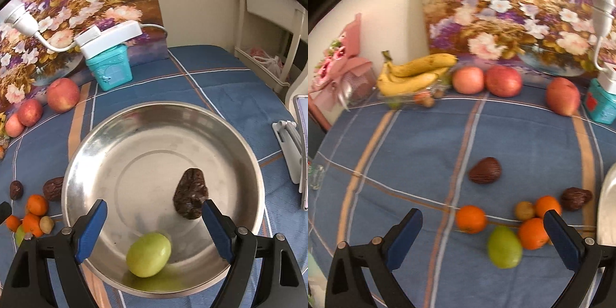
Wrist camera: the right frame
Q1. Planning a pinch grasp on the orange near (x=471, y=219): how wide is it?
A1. About 0.038 metres.

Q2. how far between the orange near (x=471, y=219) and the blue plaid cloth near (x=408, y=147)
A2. About 0.177 metres.

